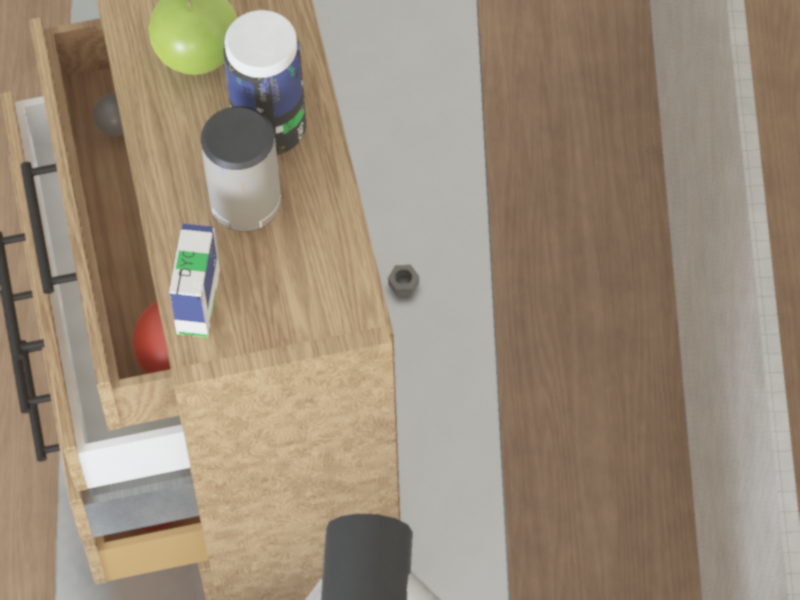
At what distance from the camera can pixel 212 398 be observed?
2.536 meters

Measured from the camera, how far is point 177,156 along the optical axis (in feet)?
8.556

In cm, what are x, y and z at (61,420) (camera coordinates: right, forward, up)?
(-32.2, 263.8, -11.5)

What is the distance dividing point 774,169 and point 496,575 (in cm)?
118.3

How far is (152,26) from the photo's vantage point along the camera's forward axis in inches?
102.68

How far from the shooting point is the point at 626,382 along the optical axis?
3.896 meters

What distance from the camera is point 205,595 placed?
301.6 cm

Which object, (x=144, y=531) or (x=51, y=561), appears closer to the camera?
(x=144, y=531)

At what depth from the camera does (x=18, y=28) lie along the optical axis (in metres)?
4.184

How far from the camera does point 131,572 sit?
2922mm

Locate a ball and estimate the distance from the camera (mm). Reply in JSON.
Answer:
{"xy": [108, 115], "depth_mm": 2721}

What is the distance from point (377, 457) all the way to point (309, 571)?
0.880ft

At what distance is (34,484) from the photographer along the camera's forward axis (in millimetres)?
3837

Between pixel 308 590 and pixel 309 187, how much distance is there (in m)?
0.584

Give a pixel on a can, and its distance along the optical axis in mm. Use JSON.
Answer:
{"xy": [241, 168], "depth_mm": 2464}

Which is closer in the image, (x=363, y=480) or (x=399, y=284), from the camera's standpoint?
(x=363, y=480)

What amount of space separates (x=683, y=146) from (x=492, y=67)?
1.497 feet

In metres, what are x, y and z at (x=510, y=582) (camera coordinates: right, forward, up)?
(0.150, 3.760, -0.383)

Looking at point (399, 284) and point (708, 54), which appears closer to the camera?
point (399, 284)
